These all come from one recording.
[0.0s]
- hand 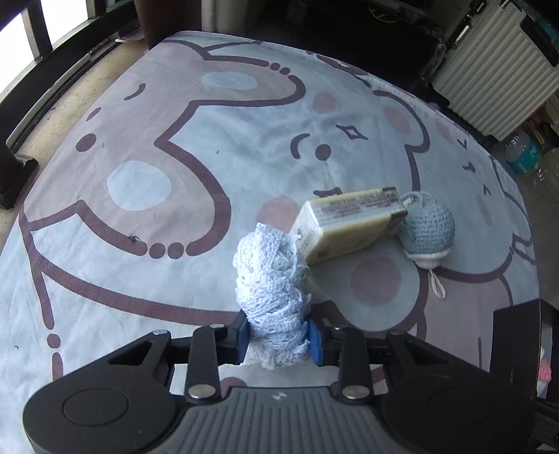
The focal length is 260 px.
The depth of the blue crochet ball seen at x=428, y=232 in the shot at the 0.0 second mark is 0.18 m.
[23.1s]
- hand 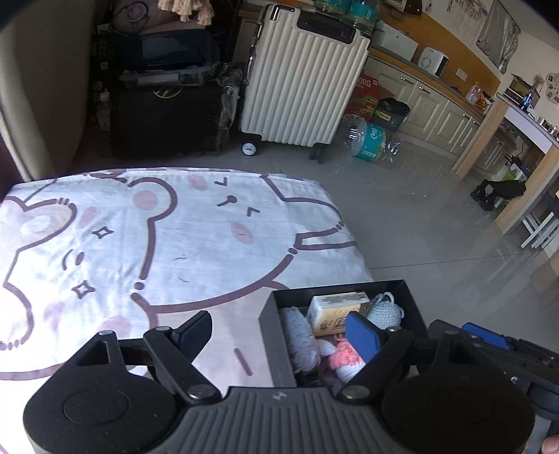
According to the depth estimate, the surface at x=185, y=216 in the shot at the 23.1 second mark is 0.40 m from the camera.
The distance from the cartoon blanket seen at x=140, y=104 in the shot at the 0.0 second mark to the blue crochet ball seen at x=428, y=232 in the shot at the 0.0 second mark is 0.31 m.
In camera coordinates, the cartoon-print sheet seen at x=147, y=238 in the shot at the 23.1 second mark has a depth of 0.35 m.
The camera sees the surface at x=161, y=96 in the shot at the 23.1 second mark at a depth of 0.58 m.
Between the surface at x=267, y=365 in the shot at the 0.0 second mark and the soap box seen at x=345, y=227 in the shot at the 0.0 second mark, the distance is 0.09 m.
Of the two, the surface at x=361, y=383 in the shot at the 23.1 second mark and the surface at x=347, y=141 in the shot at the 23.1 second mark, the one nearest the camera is the surface at x=361, y=383 in the shot at the 23.1 second mark.
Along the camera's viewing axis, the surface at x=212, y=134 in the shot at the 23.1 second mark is 0.74 m out.
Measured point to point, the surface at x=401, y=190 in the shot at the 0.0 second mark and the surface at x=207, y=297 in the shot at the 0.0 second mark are 0.21 m apart.
